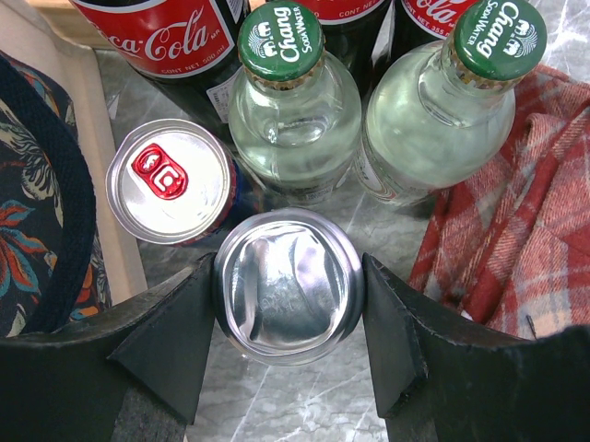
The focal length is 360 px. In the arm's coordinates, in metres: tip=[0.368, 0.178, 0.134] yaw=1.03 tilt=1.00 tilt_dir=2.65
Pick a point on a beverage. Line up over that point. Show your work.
Beverage: at (177, 192)
Spot straight below the gripper: (289, 263)
Gap right in the picture ≈ -0.044 m
Gap up in the picture ≈ 0.028 m
Picture right, in the arm's axes = (cos(yaw), sin(yaw)) = (cos(1.03), sin(1.03)) = (0.515, 0.857)
Picture up, in the arm's axes = (-sin(yaw), cos(yaw)) = (-0.857, 0.515)
Move = gap right · picture right + gap up · picture up = -0.044 · (0.515, 0.857) + 0.028 · (-0.857, 0.515) = (-0.047, -0.023) m
New position = tip + move = (0.368, 0.178) + (-0.047, -0.023) = (0.321, 0.155) m
Length of the move = √((-0.047)² + (-0.023)²) = 0.052 m
Already lined up (within 0.02 m)? 0.052 ≥ 0.02, so no
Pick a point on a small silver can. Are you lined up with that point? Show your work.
Small silver can: at (289, 281)
Spot straight below the gripper: (289, 263)
Gap right in the picture ≈ 0.004 m
Gap up in the picture ≈ -0.005 m
Picture right, in the arm's axes = (cos(yaw), sin(yaw)) = (cos(1.03), sin(1.03)) = (0.515, 0.857)
Picture up, in the arm's axes = (-sin(yaw), cos(yaw)) = (-0.857, 0.515)
Move = gap right · picture right + gap up · picture up = 0.004 · (0.515, 0.857) + (-0.005) · (-0.857, 0.515) = (0.006, 0.001) m
New position = tip + move = (0.368, 0.178) + (0.006, 0.001) = (0.374, 0.179) m
Length of the move = √(0.006² + 0.001²) = 0.006 m
Lined up (within 0.02 m)? 0.006 < 0.02, so yes
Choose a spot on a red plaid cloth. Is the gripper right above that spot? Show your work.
Red plaid cloth: at (504, 253)
Spot straight below the gripper: (289, 263)
Gap right in the picture ≈ 0.124 m
Gap up in the picture ≈ 0.007 m
Picture right, in the arm's axes = (cos(yaw), sin(yaw)) = (cos(1.03), sin(1.03)) = (0.515, 0.857)
Picture up, in the arm's axes = (-sin(yaw), cos(yaw)) = (-0.857, 0.515)
Move = gap right · picture right + gap up · picture up = 0.124 · (0.515, 0.857) + 0.007 · (-0.857, 0.515) = (0.058, 0.110) m
New position = tip + move = (0.368, 0.178) + (0.058, 0.110) = (0.426, 0.288) m
Length of the move = √(0.058² + 0.110²) = 0.124 m
Lined up (within 0.02 m)? 0.124 ≥ 0.02, so no
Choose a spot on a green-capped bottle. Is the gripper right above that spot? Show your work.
Green-capped bottle: at (293, 101)
Spot straight below the gripper: (289, 263)
Gap right in the picture ≈ 0.005 m
Gap up in the picture ≈ 0.058 m
Picture right, in the arm's axes = (cos(yaw), sin(yaw)) = (cos(1.03), sin(1.03)) = (0.515, 0.857)
Picture up, in the arm's axes = (-sin(yaw), cos(yaw)) = (-0.857, 0.515)
Move = gap right · picture right + gap up · picture up = 0.005 · (0.515, 0.857) + 0.058 · (-0.857, 0.515) = (-0.047, 0.034) m
New position = tip + move = (0.368, 0.178) + (-0.047, 0.034) = (0.321, 0.212) m
Length of the move = √((-0.047)² + 0.034²) = 0.058 m
Lined up (within 0.02 m)? 0.058 ≥ 0.02, so no
